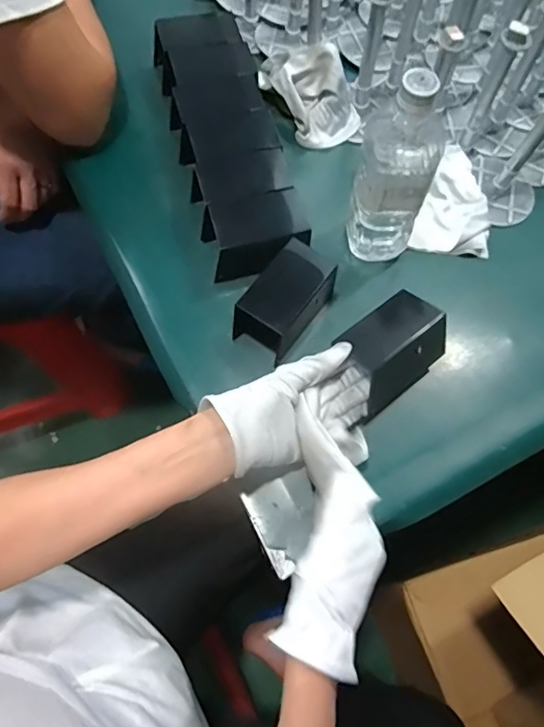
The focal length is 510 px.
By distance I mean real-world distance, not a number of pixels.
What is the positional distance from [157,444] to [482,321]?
1.212ft

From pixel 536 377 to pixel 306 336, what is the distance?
24.7cm

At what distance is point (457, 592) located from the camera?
0.791 m

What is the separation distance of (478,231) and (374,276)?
13.5cm

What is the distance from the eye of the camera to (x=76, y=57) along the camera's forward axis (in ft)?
1.701

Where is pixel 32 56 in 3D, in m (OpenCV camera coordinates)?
(-0.217, -0.278, 0.490)

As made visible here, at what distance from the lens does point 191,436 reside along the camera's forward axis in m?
0.410

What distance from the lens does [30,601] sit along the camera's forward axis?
0.469 meters

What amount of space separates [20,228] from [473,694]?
90.9cm

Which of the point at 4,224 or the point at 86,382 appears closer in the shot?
the point at 4,224

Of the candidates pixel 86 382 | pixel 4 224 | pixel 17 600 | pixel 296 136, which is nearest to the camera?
pixel 17 600

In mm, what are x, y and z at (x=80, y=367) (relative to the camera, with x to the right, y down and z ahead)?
(-395, 10, 1086)

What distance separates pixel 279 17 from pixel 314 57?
0.137 m

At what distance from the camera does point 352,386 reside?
1.533ft

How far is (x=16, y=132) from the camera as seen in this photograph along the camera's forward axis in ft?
2.085

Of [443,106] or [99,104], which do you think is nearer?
[99,104]

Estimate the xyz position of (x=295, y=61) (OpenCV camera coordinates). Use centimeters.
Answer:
(2.8, -34.9, 61.0)

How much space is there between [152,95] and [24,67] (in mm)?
187

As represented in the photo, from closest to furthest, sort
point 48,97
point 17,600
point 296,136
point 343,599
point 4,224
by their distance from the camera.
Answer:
point 343,599
point 17,600
point 48,97
point 296,136
point 4,224

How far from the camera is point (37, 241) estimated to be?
0.698 meters

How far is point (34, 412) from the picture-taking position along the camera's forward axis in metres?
1.080

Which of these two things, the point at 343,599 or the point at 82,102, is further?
the point at 82,102

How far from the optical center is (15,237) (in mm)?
696
